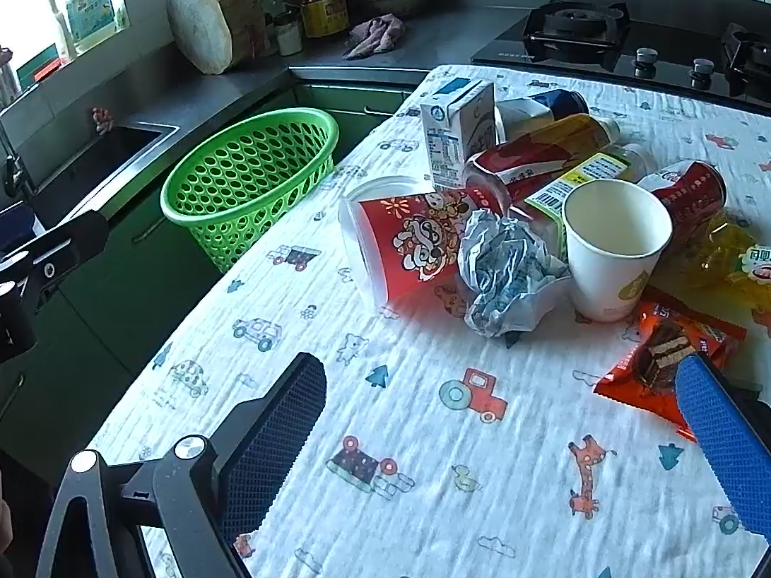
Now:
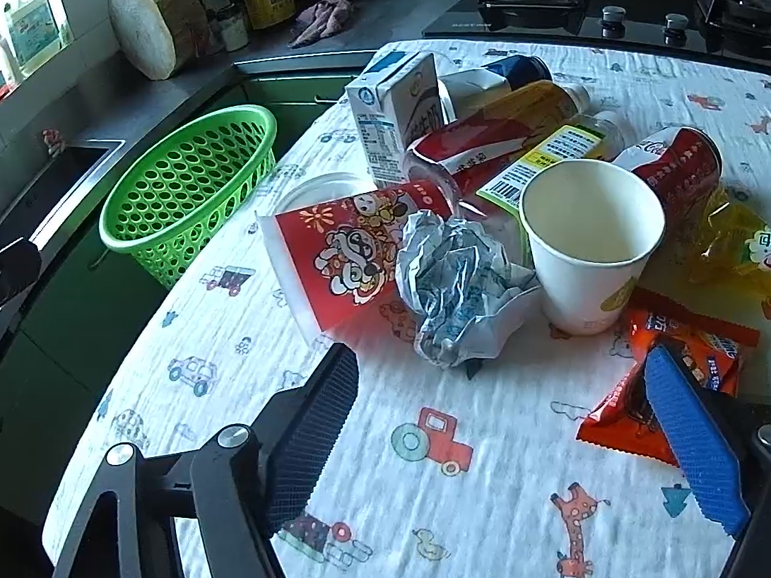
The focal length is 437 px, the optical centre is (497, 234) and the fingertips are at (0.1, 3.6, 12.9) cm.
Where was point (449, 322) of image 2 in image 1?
[497, 298]
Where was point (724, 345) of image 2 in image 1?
[715, 333]
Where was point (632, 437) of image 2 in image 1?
[637, 396]
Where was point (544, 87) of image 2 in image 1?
[582, 119]
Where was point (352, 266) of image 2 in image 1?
[422, 247]
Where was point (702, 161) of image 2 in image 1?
[709, 190]
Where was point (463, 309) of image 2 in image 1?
[511, 288]
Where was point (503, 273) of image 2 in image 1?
[544, 262]
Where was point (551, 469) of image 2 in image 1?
[570, 423]
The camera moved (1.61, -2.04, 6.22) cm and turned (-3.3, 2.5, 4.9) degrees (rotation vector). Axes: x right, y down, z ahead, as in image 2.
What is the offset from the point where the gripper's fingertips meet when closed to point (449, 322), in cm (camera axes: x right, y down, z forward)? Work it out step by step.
Same point in image 1: (497, 298)
Lens distortion: small
Corrected for the turn = (497, 298) rotated by (3.3, -2.5, -4.9) degrees = (482, 273)
Shift in y = 273 − 322 = -49 px
Pixels from centre = 273 − 234 = 39 px
Depth = (focal length × move down − pixels from centre × move ahead) / shift = (437 × (-2.04) − 39 × 6.22) / (-49) = (-891.48 − 242.58) / (-49) = -1134.06 / (-49) = 23.1 cm
Right of the camera ≈ -2.6 cm
Down from the camera ≈ 4.8 cm
From the fingertips = (right, down, depth) − fingertips = (-2.6, 4.8, 23.1) − (0.1, 3.6, 12.9) = (-2.7, 1.2, 10.2) cm
Between the fingers? no
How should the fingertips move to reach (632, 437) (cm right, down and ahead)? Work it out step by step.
Same point in image 1: (637, 396)
Lens distortion: too large to triangulate
Depth by eye ≈ 18.3 cm
Right of the camera ≈ 6.4 cm
Down from the camera ≈ 9.6 cm
From the fingertips = (right, down, depth) − fingertips = (6.4, 9.6, 18.3) − (0.1, 3.6, 12.9) = (6.3, 6.0, 5.4) cm
Between the fingers? no
